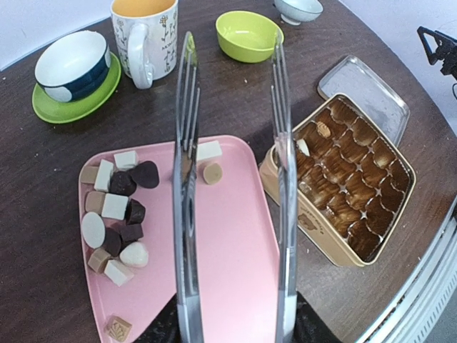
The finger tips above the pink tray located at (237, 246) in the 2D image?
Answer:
no
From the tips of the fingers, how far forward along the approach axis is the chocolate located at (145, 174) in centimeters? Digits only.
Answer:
17.5
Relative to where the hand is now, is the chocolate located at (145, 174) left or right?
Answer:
left
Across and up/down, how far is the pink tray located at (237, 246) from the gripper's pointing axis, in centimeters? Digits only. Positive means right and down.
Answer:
(0.1, 9.6)
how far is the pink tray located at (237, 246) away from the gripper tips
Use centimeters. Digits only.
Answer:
17.9
